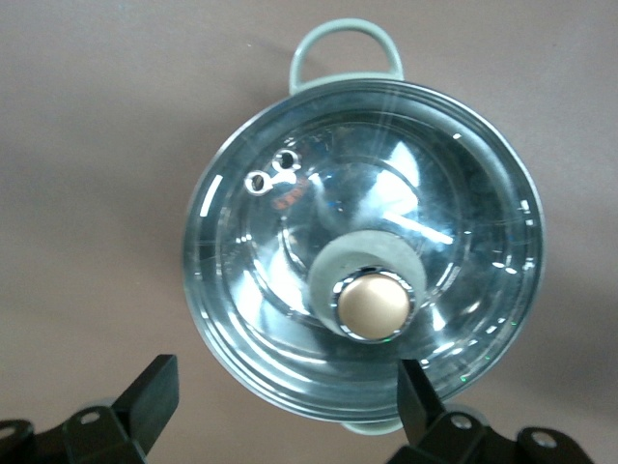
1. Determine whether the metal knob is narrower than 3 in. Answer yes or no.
Yes
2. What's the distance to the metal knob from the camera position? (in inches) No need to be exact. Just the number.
7
